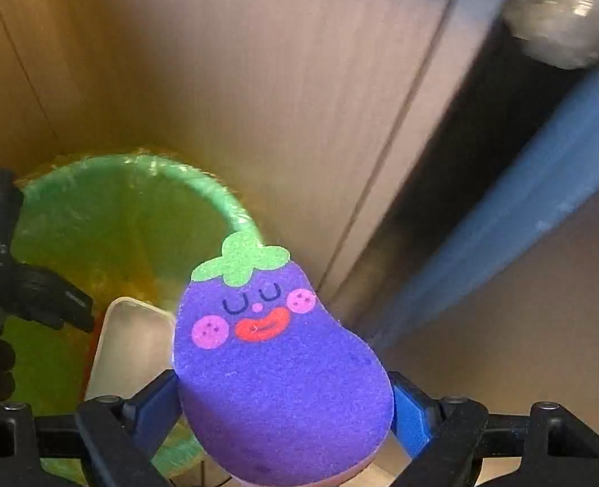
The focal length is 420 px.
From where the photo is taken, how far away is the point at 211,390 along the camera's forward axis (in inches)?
4.50

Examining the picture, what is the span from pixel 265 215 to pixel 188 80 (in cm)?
16.9

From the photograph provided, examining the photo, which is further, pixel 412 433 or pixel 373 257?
pixel 373 257

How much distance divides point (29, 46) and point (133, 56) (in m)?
0.133

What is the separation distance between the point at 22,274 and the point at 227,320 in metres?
0.193

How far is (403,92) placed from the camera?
0.230m

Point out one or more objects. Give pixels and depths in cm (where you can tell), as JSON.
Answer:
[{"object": "green bin", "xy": [140, 210]}, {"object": "soft eggplant sponge", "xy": [275, 381], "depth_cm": 11.4}]

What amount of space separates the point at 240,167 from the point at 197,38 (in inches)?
5.76

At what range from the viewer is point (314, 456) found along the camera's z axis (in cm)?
10.4

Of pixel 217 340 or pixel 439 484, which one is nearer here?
pixel 439 484

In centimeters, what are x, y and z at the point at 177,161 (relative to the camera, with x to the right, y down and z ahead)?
(-13.5, -9.3, 45.6)

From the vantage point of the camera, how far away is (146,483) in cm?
5.7

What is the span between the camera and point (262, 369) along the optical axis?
11.6 cm

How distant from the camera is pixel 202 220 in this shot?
0.456 metres

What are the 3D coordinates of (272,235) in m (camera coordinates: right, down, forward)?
(-0.030, -0.009, 0.478)

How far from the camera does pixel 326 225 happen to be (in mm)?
393

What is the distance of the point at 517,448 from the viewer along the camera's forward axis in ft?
0.255

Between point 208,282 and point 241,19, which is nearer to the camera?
point 208,282
